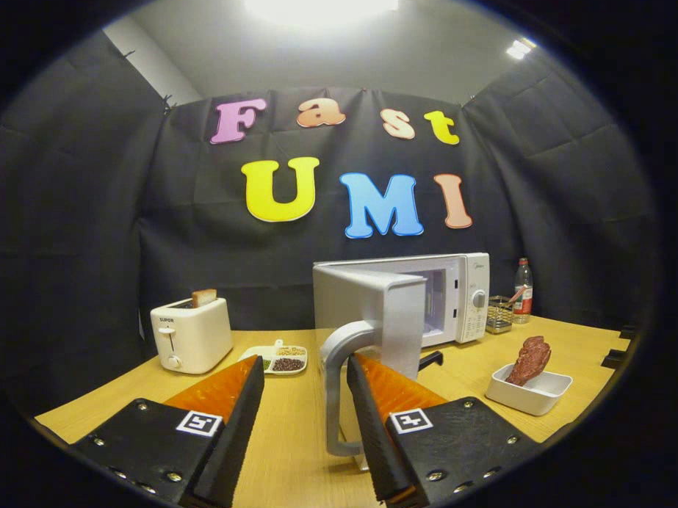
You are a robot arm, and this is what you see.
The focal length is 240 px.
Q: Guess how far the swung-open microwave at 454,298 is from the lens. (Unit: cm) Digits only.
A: 49.5
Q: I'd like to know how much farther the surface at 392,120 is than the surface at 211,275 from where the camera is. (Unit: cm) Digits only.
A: 25.1
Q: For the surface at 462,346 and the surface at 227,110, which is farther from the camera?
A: surface at 227,110
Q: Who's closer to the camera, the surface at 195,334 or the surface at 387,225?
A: surface at 195,334
